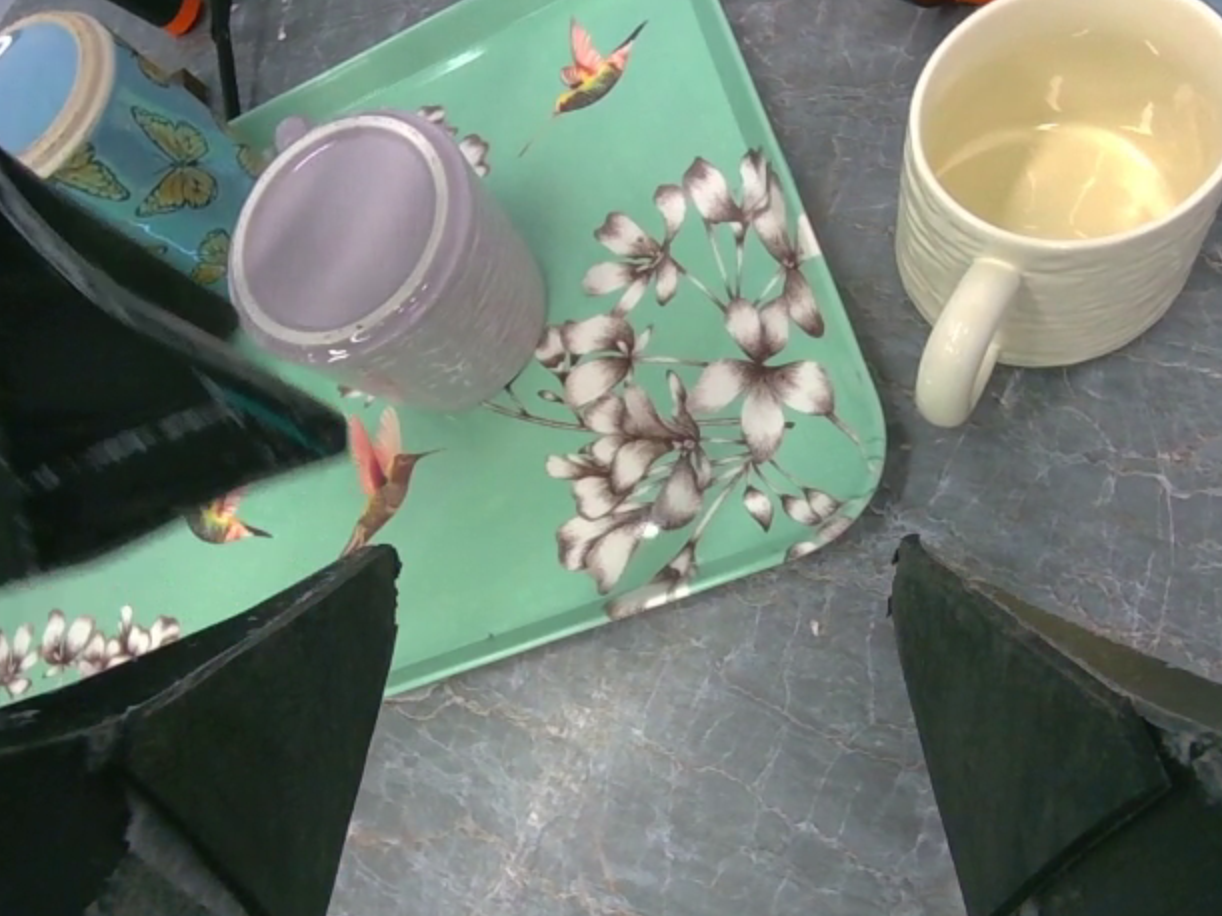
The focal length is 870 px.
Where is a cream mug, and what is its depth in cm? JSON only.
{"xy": [1069, 183], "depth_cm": 31.8}
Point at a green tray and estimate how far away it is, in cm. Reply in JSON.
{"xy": [487, 561], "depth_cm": 35.6}
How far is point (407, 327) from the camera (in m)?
0.298
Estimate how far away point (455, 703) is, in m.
0.350
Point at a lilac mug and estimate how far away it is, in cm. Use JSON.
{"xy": [387, 255], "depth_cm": 30.6}
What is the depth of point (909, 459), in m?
0.319
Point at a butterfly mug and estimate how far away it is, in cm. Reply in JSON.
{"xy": [109, 123], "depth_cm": 33.2}
